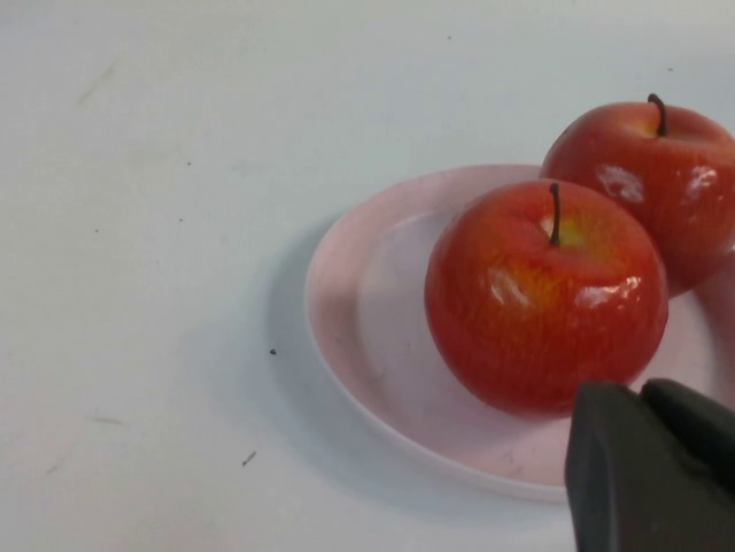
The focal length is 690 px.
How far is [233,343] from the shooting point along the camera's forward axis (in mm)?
284

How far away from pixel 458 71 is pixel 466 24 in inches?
3.11

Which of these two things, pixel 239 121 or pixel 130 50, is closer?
pixel 239 121

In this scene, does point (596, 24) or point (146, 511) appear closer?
point (146, 511)

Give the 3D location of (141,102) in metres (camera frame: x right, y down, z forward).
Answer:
(-0.139, -0.115, 0.438)

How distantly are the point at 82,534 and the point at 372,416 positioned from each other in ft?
0.329

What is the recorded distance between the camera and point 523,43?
1.617 feet

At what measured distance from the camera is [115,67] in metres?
0.477

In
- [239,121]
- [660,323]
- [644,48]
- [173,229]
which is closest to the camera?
[660,323]

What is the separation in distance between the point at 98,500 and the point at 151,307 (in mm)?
92

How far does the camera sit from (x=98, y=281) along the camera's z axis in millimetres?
315

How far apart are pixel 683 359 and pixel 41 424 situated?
0.243 metres

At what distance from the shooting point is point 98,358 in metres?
0.280

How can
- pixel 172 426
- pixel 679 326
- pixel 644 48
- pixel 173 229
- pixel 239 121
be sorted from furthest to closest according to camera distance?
pixel 644 48, pixel 239 121, pixel 173 229, pixel 679 326, pixel 172 426

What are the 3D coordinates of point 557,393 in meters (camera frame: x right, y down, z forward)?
(0.058, 0.033, 0.209)

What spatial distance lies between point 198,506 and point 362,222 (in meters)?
0.143

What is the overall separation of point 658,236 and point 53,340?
0.779 ft

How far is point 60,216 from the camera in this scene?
13.82 inches

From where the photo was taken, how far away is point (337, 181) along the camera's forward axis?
37.0 cm

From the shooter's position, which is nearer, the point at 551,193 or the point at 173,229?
the point at 551,193

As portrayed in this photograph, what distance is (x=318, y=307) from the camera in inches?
11.02

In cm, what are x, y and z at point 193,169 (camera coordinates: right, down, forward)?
(-9.3, -6.3, 38.1)

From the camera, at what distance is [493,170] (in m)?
0.337
